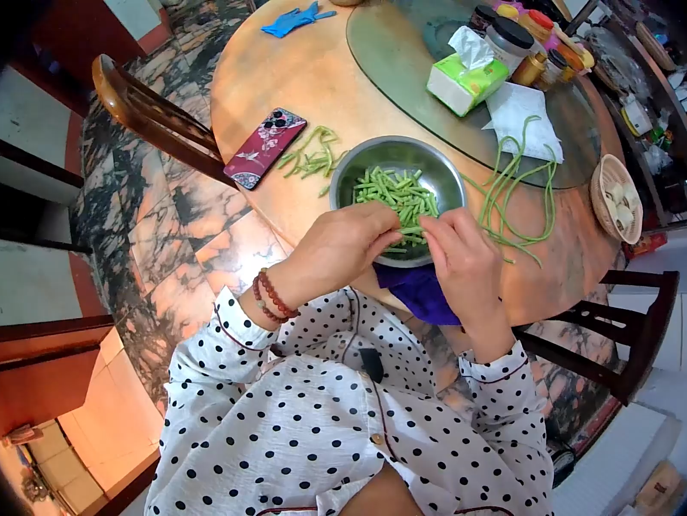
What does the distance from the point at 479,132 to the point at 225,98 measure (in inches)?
20.27

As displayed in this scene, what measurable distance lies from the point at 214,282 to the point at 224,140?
0.88 m

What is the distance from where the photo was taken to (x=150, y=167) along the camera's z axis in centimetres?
120.6

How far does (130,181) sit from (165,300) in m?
0.80

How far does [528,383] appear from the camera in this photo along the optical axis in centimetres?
26.3

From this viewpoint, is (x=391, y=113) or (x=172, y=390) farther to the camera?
(x=391, y=113)

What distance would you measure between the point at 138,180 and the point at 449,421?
1798 millimetres

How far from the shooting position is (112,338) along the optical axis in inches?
43.09

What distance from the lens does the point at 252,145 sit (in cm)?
43.0

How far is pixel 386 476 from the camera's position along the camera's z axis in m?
0.17

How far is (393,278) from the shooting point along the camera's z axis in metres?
0.39

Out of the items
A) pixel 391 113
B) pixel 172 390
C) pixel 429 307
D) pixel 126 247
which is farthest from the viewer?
pixel 126 247

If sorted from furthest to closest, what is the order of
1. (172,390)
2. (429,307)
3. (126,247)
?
(126,247), (429,307), (172,390)

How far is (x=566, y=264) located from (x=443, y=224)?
40.6 cm

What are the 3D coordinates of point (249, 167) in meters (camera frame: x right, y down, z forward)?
(-0.167, -0.161, 0.428)

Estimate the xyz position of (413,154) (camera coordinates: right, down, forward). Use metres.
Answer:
(0.127, -0.191, 0.449)

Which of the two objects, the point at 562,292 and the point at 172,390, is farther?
the point at 562,292

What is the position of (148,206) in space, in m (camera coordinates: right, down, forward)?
(-1.095, -0.304, 1.169)

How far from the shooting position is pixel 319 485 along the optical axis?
15.4cm

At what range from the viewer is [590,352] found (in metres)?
1.07

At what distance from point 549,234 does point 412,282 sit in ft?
1.06

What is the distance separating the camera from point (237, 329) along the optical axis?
0.865ft

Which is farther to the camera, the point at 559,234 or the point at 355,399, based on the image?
the point at 559,234
